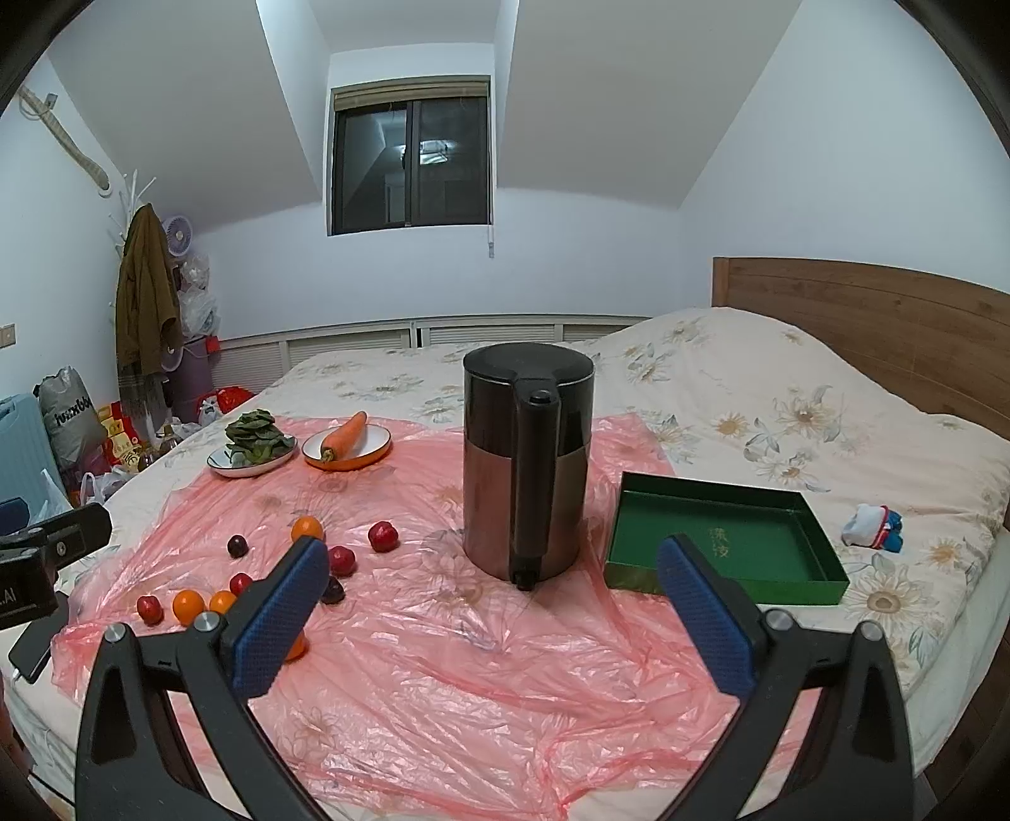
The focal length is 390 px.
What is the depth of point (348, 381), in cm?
113.2
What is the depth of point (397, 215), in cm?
193.8
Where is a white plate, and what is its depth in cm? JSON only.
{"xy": [219, 468], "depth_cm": 55.5}
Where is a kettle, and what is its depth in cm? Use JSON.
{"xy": [528, 395], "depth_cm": 28.3}
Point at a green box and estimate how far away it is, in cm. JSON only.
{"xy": [762, 537], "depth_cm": 41.6}
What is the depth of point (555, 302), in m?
2.103
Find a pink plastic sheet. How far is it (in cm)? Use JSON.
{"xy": [447, 691], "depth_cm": 24.1}
